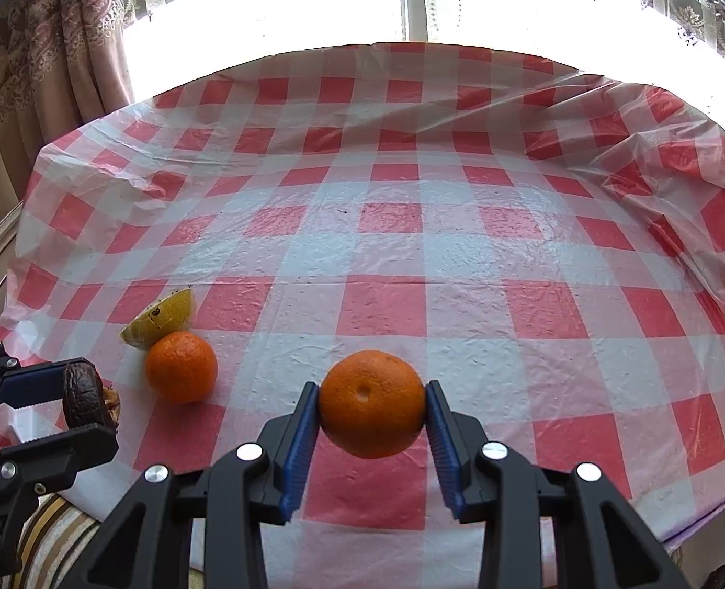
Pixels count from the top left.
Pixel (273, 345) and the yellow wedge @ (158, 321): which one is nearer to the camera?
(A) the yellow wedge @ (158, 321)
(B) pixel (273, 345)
(A)
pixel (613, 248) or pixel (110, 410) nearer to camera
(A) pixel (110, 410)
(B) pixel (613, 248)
(A)
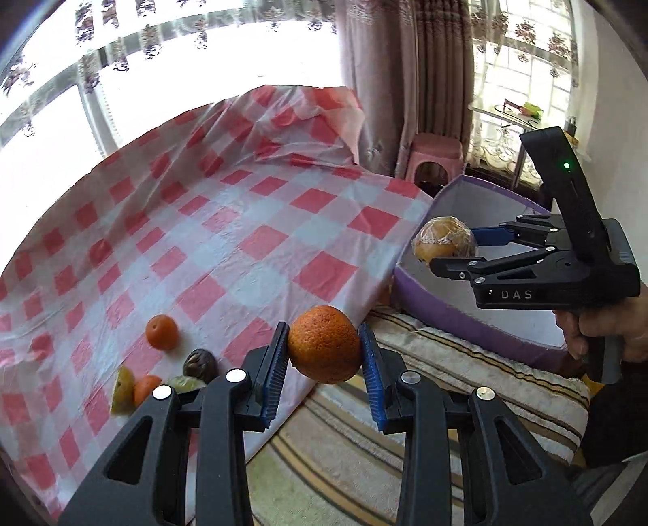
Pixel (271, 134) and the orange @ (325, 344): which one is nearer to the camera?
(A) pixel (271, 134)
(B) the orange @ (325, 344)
(B)
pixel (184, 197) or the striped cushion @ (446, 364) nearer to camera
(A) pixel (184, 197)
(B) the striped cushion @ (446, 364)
(B)
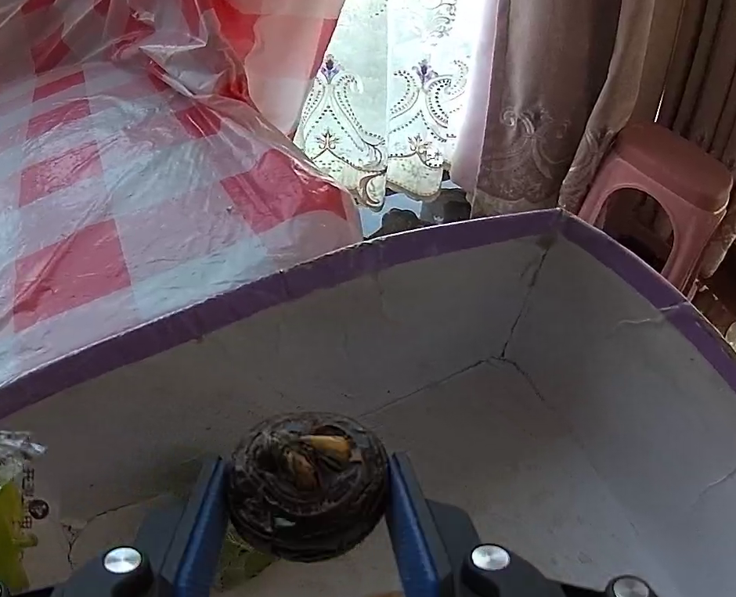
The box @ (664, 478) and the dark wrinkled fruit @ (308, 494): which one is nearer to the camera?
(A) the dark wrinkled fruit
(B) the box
(A)
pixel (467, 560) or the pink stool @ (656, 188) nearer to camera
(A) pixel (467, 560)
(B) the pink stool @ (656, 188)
(A)
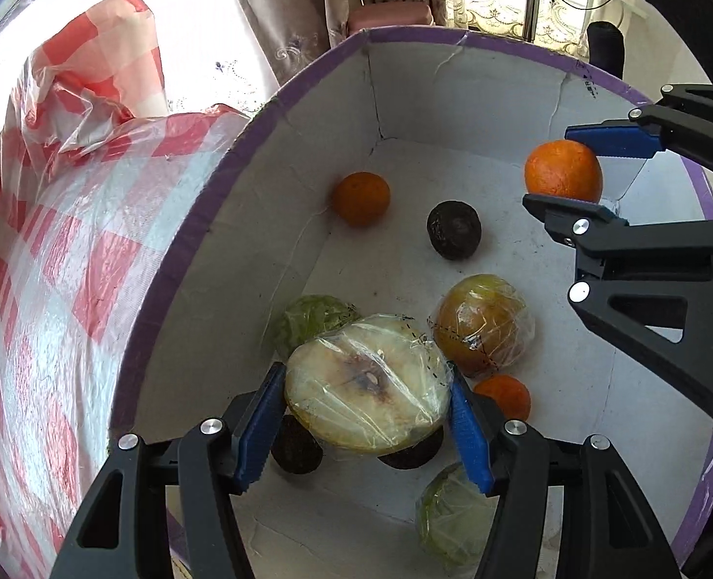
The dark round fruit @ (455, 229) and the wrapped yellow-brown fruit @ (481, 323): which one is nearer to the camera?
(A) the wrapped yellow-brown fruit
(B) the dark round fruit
(A)
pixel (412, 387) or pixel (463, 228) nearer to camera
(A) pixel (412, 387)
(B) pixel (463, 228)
(A)
